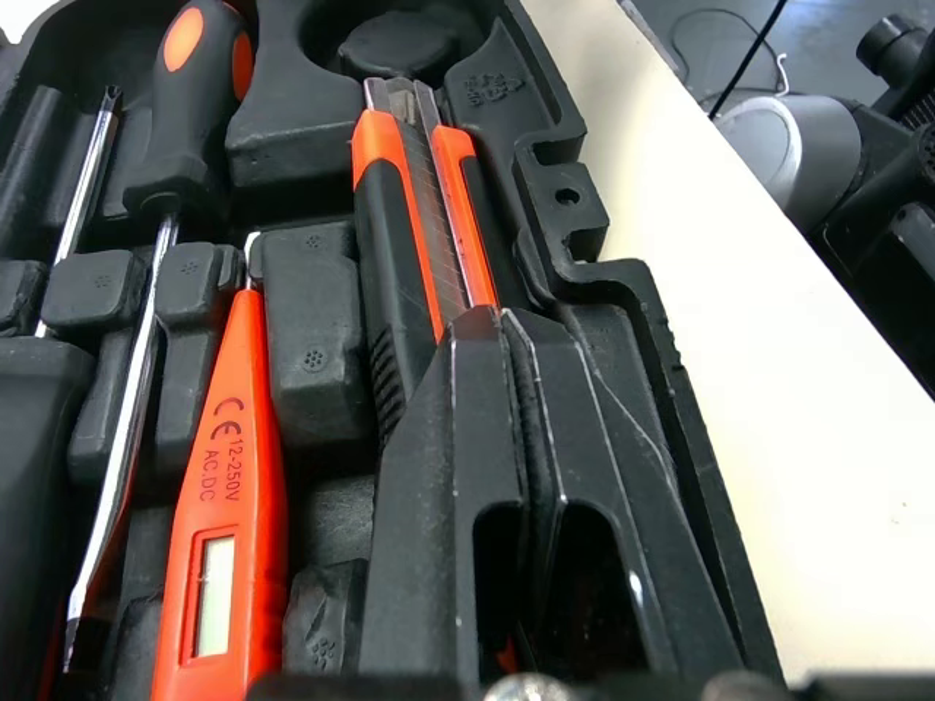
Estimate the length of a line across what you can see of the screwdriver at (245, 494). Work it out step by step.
Physical size ~ 1.8 cm
Endpoints: (181, 487), (286, 499)
Size in the image = sqrt((286 - 181)**2 + (499 - 487)**2) = 106 px
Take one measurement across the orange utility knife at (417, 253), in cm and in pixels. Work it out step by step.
Physical size ~ 2.6 cm
Endpoints: (362, 260), (482, 247)
Size in the image = sqrt((482 - 362)**2 + (260 - 247)**2) = 121 px
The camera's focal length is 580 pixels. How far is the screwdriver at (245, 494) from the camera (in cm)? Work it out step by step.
Distance from the camera = focal length * physical size / size in the image = 580 * 1.8 / 106 = 9.8 cm
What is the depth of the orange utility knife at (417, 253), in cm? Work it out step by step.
Distance from the camera = focal length * physical size / size in the image = 580 * 2.6 / 121 = 12.5 cm
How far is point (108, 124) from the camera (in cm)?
16.7
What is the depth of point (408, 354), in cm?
10.2
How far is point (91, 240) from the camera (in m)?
0.146
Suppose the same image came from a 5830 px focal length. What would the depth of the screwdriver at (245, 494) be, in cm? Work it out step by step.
Distance from the camera = focal length * physical size / size in the image = 5830 * 1.8 / 106 = 99.0 cm
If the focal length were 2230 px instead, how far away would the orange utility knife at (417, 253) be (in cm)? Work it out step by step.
Distance from the camera = focal length * physical size / size in the image = 2230 * 2.6 / 121 = 47.9 cm
